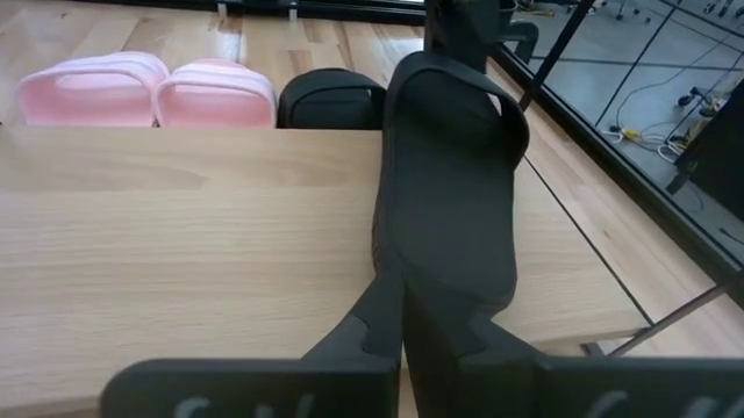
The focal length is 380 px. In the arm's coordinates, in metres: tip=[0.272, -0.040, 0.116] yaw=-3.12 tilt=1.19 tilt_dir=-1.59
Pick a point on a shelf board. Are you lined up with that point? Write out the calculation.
Shelf board: pixel (174, 232)
Going straight down, the gripper lands at: (372, 404)
Offset right in the picture ≈ -0.116 m
Offset up in the picture ≈ 0.088 m
Picture right, in the arm's axes = (cos(yaw), sin(yaw)) = (cos(-3.12), sin(-3.12)) = (-1.000, -0.022)
Picture up, in the arm's axes = (-sin(yaw), cos(yaw)) = (0.022, -1.000)
Move = offset right × picture right + offset up × picture up = -0.116 × (-1.000, -0.022) + 0.088 × (0.022, -1.000) = (0.118, -0.085) m
Target = tip + move = (0.272, -0.040) + (0.118, -0.085) = (0.390, -0.125) m
Length of the move = √(0.118² + (-0.085)²) = 0.145 m
Lined up (within 0.02 m)? 0.145 ≥ 0.02, so no
